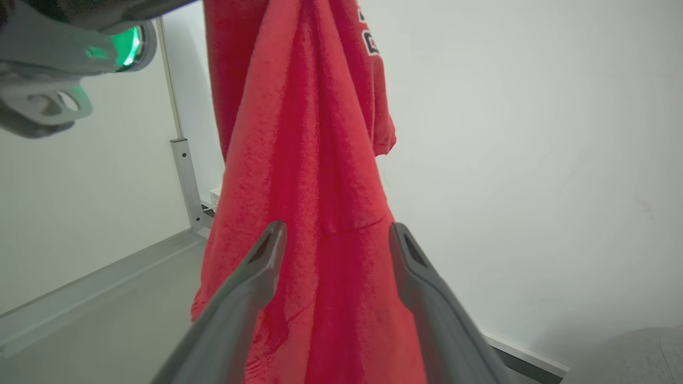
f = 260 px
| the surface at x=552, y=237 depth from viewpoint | 45.1 centimeters. |
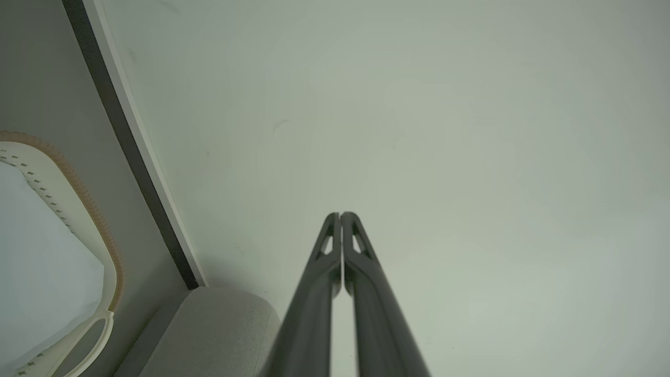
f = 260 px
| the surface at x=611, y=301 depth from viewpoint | 80.7 centimeters. |
